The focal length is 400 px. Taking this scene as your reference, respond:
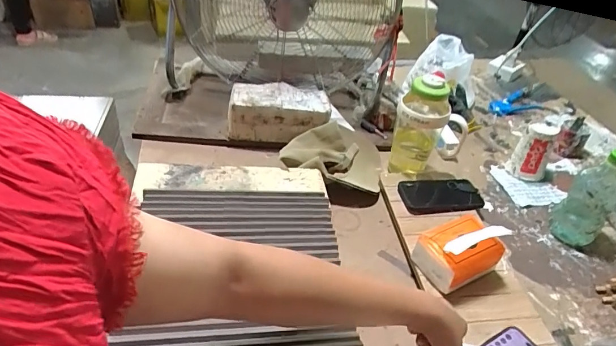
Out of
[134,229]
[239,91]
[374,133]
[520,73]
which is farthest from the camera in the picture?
[520,73]

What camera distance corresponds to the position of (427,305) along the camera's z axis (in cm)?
45.9

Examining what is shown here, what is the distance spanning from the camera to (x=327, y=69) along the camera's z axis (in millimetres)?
1162

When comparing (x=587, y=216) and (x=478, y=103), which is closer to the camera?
(x=587, y=216)

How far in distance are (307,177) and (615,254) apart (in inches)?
24.44

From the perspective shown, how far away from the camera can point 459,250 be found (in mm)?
624

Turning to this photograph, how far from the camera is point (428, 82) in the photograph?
0.768m

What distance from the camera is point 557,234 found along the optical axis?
2.654ft

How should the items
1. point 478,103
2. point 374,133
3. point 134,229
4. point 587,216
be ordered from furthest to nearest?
1. point 478,103
2. point 374,133
3. point 587,216
4. point 134,229

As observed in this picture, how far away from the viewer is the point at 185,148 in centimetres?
91.6

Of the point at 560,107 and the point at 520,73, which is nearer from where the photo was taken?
the point at 560,107

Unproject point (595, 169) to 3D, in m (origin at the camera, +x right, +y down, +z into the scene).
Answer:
(0.538, -0.007, 0.746)

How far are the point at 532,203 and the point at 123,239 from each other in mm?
890

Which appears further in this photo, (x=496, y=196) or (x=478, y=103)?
(x=478, y=103)

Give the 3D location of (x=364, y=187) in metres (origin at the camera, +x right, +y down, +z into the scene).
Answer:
(0.119, 0.032, 0.842)

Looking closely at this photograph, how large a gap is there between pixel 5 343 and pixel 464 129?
813mm

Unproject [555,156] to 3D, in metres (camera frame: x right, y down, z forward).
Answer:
(0.608, -0.041, 0.983)

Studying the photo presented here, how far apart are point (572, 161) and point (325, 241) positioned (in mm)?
747

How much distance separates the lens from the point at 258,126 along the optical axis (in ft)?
2.938

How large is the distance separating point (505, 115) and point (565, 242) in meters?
0.455

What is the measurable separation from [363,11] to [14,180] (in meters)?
1.032

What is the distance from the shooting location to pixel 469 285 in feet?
2.190

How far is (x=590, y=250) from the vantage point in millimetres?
801
